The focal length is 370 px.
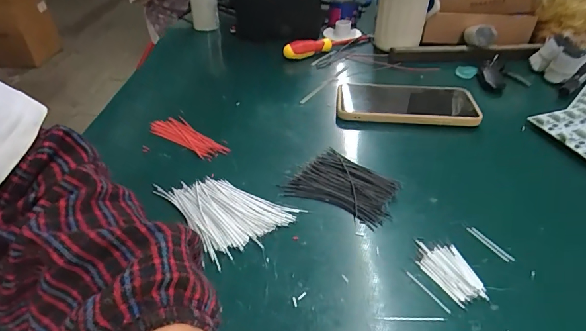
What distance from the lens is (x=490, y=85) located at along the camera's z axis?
50.9cm

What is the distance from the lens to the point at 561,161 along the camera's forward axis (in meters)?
0.392

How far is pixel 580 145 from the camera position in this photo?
39.2cm

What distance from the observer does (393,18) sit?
590 mm

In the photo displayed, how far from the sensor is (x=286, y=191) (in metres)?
0.349

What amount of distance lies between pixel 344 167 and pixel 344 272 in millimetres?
122

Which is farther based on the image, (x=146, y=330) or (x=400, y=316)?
(x=400, y=316)

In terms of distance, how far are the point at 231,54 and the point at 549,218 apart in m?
0.560

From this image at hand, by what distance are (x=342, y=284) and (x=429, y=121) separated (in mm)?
249

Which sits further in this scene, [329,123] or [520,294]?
[329,123]

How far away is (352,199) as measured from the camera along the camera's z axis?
0.334 metres

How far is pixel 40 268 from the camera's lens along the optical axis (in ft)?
0.760

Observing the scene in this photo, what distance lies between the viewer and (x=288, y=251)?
0.295 meters

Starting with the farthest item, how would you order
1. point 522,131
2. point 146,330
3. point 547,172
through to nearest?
point 522,131 > point 547,172 > point 146,330

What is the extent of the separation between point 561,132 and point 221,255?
39.2cm

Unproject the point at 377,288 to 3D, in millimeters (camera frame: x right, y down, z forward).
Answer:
(61, 88, 267)

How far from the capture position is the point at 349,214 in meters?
0.325

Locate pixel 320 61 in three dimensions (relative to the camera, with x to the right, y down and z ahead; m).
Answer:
(0.042, -0.161, 0.576)

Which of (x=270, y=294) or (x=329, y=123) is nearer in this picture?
(x=270, y=294)

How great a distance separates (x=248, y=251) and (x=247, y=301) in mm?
43

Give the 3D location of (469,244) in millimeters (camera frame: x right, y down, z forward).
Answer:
(142, 64, 300)

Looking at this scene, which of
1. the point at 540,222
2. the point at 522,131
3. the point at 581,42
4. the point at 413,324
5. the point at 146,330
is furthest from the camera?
the point at 581,42

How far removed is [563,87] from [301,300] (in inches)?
18.22
